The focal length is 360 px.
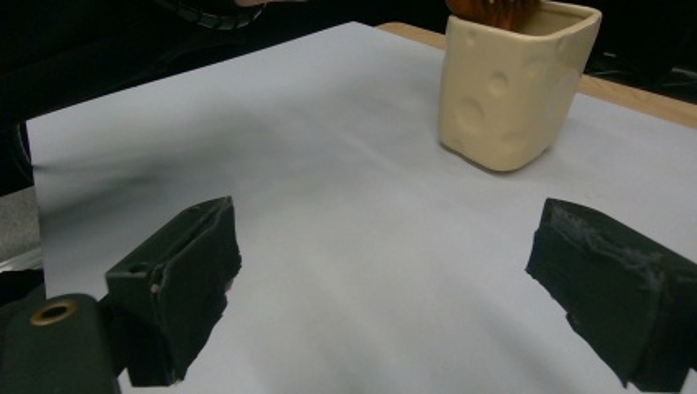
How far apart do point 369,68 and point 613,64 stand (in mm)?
1619

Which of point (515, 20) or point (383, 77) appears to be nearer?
point (515, 20)

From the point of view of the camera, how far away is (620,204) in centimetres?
25.7

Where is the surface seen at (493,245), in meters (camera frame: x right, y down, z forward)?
(0.097, 0.033, 0.238)

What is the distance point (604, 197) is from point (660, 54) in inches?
61.80

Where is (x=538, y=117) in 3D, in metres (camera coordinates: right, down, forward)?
(0.137, -0.057, 0.256)

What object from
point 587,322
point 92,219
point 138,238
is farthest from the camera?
point 92,219

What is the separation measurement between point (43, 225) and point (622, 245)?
375mm

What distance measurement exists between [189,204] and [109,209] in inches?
2.76

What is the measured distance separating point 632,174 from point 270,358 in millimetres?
299

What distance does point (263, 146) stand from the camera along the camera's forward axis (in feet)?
1.150

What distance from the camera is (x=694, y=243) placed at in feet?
0.741

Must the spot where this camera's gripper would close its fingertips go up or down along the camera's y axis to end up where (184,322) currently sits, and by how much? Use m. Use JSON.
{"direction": "down", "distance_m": 0.018}

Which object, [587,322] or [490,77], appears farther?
[490,77]

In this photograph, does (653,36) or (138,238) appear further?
(653,36)

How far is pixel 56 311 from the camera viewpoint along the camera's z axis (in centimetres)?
6.1

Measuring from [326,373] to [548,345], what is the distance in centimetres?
11.6

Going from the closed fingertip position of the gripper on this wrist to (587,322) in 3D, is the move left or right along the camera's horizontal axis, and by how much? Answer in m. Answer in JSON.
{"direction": "right", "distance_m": 0.041}

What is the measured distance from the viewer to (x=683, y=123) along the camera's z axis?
0.356 m

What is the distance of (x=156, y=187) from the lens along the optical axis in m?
0.314

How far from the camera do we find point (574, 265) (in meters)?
0.076

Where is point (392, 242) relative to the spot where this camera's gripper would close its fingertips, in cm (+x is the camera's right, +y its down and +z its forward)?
(2.2, 2.5, 13.4)

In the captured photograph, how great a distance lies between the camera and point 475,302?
0.679 feet

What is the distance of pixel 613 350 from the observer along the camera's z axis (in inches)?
2.66

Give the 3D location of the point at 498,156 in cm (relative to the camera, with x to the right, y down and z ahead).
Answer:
(11.7, -3.1, 27.6)

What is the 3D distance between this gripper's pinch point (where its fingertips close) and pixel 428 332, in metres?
0.113

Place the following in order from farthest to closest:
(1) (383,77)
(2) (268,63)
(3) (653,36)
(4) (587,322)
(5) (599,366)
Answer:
(3) (653,36)
(2) (268,63)
(1) (383,77)
(5) (599,366)
(4) (587,322)
